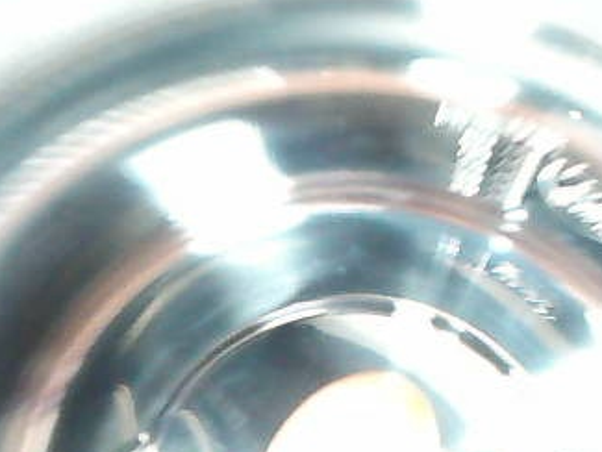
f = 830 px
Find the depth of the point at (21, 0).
33.0 cm
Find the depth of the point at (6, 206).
19.5 cm
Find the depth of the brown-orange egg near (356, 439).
26.1 cm
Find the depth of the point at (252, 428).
26.2 cm
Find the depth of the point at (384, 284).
26.1 cm
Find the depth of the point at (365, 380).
26.5 cm
